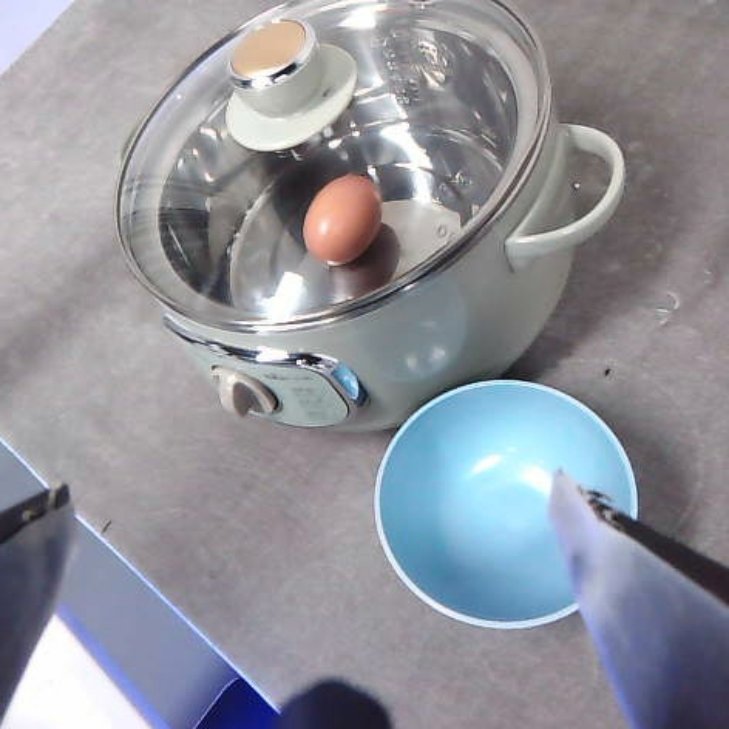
[INFO] tool tip to the brown egg near 342,217 along axis: 291 mm
[INFO] gripper-frame offset to the lid near 433,93: right by 64 mm, up by 75 mm, forward by 309 mm
[INFO] the bowl near 501,501 fingertip range: 262 mm
[INFO] the brown egg near 342,217 offset left or right: right by 13 mm
